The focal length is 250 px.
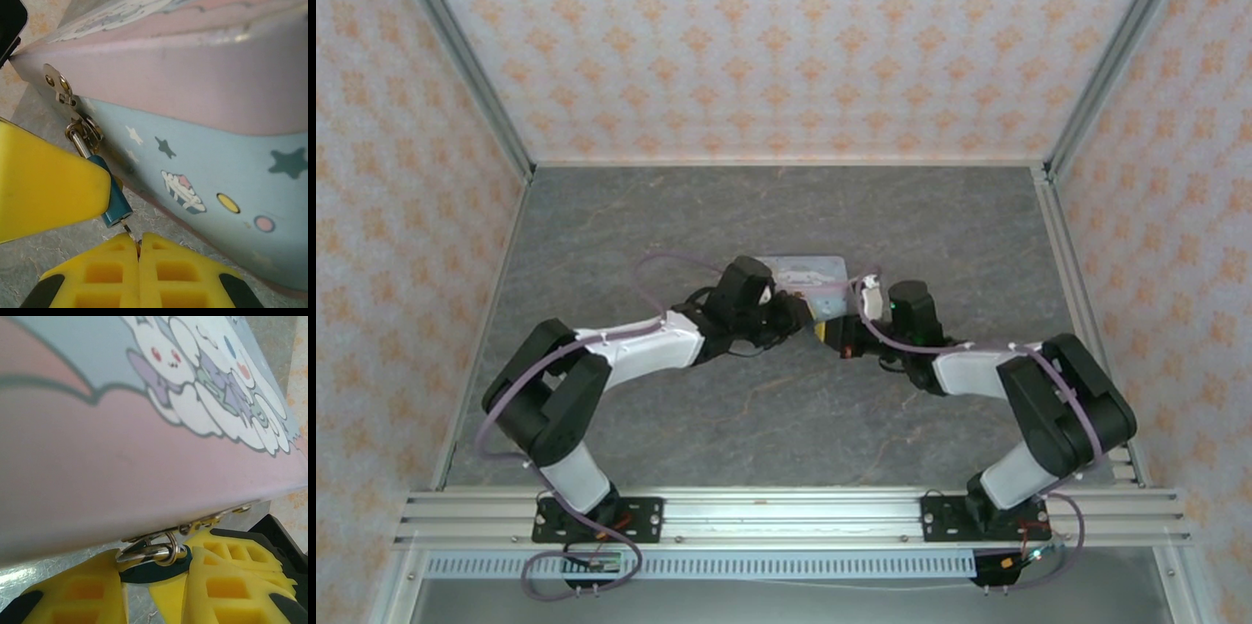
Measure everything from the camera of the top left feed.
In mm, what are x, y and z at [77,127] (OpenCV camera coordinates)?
(-30, -11, 98)

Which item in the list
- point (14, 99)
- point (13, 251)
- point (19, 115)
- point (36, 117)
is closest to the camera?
point (13, 251)

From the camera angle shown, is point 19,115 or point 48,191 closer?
point 48,191

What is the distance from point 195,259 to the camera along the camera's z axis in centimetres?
7.3

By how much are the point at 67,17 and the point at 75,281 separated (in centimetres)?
64.7

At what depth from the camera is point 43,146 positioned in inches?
2.90

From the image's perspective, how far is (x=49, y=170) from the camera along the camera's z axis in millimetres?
74

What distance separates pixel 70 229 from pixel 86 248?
38mm

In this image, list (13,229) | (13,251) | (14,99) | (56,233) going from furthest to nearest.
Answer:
(14,99), (13,251), (56,233), (13,229)

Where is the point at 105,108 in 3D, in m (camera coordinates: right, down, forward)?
(-0.016, -0.015, 0.080)

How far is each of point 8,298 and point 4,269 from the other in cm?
4.8

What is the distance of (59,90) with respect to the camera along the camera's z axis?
9.4cm

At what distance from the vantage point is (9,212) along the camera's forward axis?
0.07 m

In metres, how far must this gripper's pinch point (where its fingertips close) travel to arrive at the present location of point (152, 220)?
0.10

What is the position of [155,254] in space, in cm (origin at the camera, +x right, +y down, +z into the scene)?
(0.0, 3.0, 7.4)

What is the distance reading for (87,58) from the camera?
66 millimetres

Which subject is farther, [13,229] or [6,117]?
[6,117]

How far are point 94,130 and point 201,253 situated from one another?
10.8 centimetres

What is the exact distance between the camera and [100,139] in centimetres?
10.1

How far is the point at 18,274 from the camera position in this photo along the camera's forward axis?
301 mm

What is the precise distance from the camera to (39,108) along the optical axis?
0.47m

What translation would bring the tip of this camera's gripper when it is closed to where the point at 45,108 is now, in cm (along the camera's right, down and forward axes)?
(-19.1, -11.6, 34.9)

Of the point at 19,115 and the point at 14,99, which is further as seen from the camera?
the point at 14,99

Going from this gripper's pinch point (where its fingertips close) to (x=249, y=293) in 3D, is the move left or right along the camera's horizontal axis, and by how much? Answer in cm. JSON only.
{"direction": "right", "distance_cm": 2.7}

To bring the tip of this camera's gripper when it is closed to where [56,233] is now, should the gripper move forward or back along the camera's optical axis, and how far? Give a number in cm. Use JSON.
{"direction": "forward", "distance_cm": 18.1}
